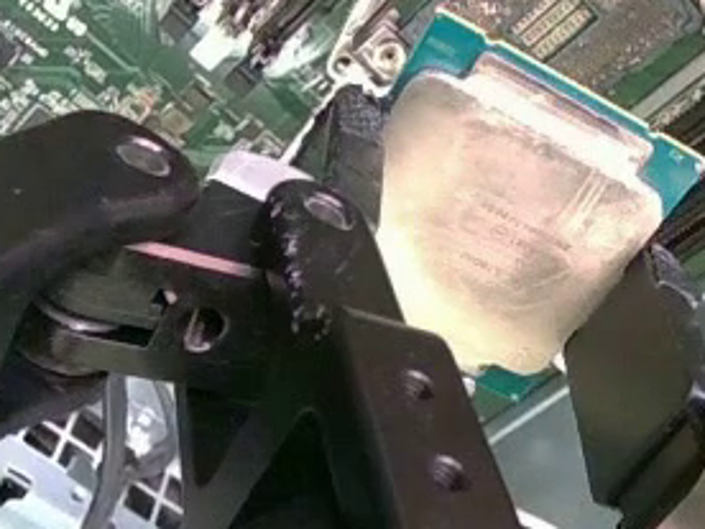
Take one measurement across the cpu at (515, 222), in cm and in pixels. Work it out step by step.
Actual size ≈ 4.0 cm
Endpoints: (381, 145), (613, 279)
Apparent size = √((613 - 381)² + (279 - 145)²) = 268 px
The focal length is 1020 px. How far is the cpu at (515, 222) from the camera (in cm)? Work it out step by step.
Distance from the camera = focal length × actual size / apparent size = 1020 × 4.0 / 268 = 15.2 cm
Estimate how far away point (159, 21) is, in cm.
25.9
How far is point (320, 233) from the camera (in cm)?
10.9
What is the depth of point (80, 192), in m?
0.094
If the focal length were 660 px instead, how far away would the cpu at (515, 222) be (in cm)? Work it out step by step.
Distance from the camera = focal length × actual size / apparent size = 660 × 4.0 / 268 = 9.9 cm
